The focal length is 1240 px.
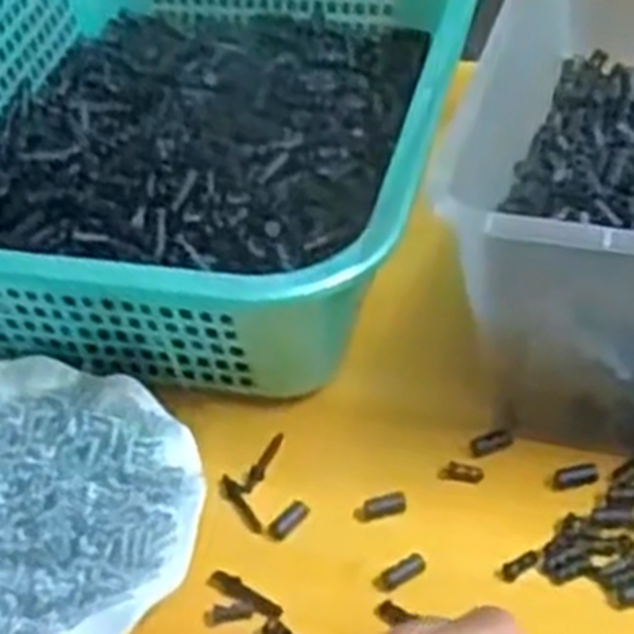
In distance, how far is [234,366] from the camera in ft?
1.890

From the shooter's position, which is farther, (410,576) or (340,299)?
(340,299)

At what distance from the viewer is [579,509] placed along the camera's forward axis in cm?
53.7

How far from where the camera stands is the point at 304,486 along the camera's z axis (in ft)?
1.837

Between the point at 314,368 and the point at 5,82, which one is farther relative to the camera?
the point at 5,82

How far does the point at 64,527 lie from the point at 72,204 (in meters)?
0.185

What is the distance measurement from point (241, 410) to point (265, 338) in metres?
0.048

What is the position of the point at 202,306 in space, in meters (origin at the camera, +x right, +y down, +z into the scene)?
(-0.052, -0.004, 0.563)

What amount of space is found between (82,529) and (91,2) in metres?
0.439

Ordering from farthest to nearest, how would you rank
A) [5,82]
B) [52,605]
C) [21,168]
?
[5,82]
[21,168]
[52,605]

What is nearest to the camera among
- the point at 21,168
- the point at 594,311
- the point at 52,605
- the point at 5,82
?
the point at 52,605

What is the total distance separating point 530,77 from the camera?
0.652 metres

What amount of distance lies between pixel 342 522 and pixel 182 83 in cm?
30.5

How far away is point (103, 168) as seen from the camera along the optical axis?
2.160ft

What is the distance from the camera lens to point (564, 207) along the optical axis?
1.896 ft

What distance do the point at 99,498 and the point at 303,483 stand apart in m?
0.091

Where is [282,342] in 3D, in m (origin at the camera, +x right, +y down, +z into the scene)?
(-0.016, 0.012, 0.569)

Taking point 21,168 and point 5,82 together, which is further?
point 5,82

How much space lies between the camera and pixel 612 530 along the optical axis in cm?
52.5

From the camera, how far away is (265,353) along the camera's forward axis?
0.569 m

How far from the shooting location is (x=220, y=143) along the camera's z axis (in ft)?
2.161

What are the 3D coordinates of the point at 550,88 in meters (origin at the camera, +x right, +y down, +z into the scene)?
(0.125, -0.122, 0.670)

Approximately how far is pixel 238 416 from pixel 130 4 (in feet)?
1.288
